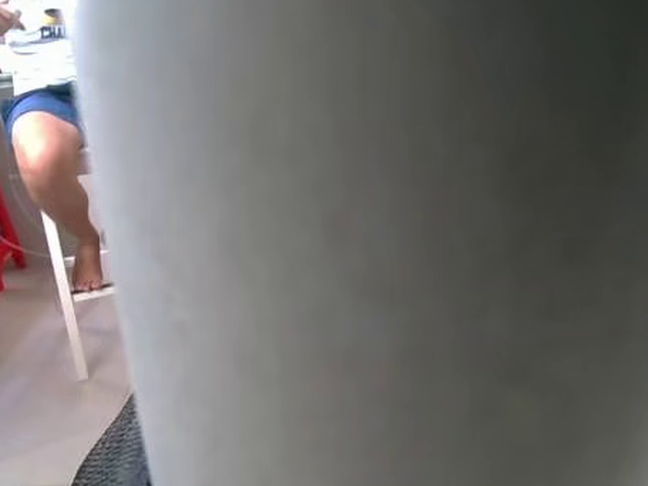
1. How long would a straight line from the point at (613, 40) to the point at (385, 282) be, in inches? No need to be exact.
It's about 1 inch.
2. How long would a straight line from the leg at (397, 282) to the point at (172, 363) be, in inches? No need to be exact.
It's about 1 inch.
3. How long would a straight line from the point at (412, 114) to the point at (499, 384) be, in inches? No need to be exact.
It's about 1 inch.
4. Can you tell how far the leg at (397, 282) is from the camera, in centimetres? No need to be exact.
It's about 5 centimetres away.
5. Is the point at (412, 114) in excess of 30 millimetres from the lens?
Yes.
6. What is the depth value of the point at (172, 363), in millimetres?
It's about 59 millimetres away.
